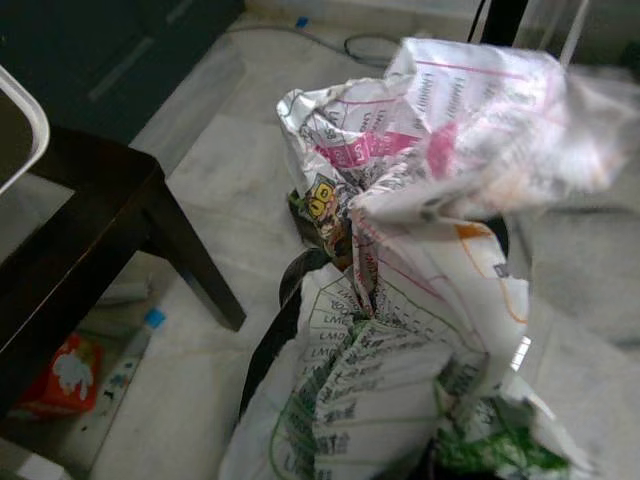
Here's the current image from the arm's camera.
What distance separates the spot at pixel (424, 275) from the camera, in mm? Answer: Depth: 66 millimeters.
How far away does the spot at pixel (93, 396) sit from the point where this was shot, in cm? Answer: Maybe 68.7 centimeters.
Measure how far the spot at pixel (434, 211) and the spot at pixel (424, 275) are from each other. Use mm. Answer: roughly 11 millimeters
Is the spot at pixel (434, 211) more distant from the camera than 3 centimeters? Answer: yep
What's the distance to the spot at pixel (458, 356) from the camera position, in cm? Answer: Roughly 6.1 centimeters from the viewpoint.
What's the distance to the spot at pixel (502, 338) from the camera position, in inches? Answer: Maybe 2.4 inches.
